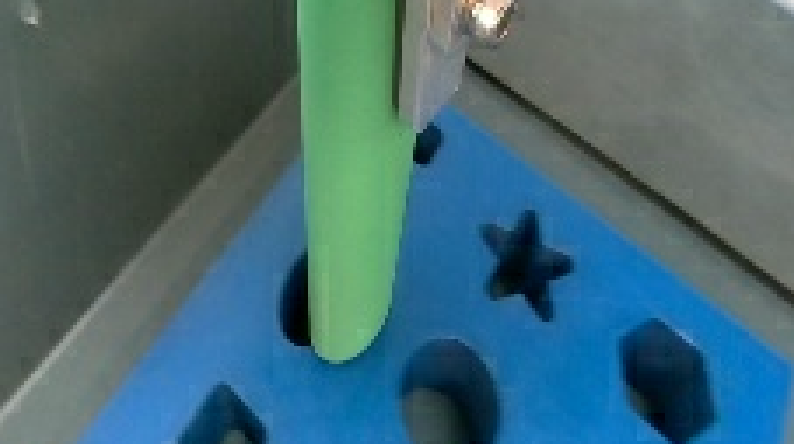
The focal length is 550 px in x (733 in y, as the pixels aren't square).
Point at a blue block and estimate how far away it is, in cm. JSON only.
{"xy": [627, 438], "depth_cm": 22.4}
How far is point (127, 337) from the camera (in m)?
0.283
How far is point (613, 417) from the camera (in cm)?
22.8
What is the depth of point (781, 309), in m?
0.310
